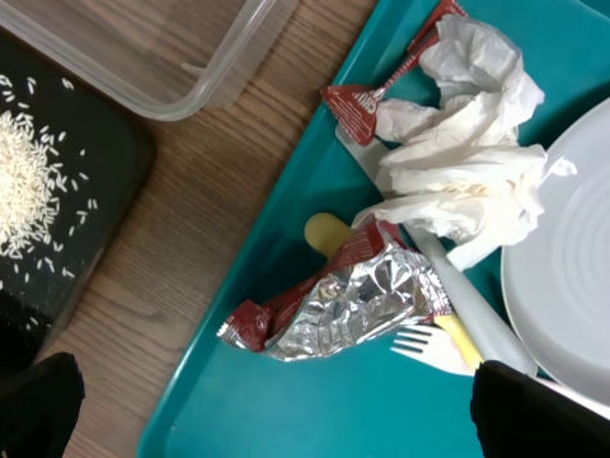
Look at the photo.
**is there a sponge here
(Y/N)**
N

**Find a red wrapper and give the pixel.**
(360, 108)

